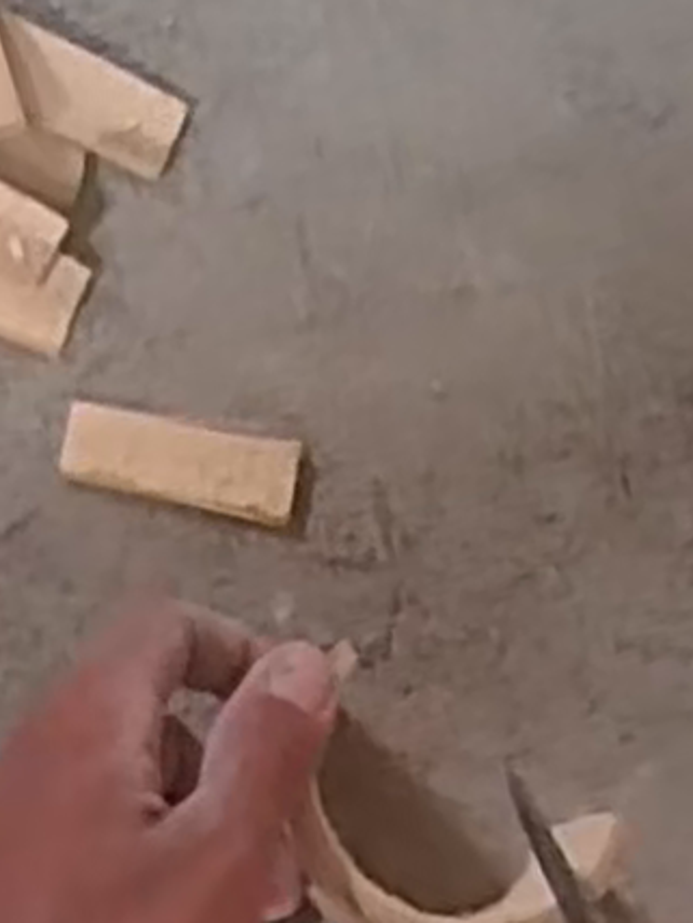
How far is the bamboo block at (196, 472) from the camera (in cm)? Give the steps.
Opposite edges: (61, 442), (298, 486)
Real span ≈ 6.4 cm
Span in the image = √((298 − 61)² + (486 − 442)²) = 241 px
Focal length ≈ 1680 px
Distance from the camera = focal length × real span ÷ span in the image = 1680 × 6.4 ÷ 241 = 44.6 cm
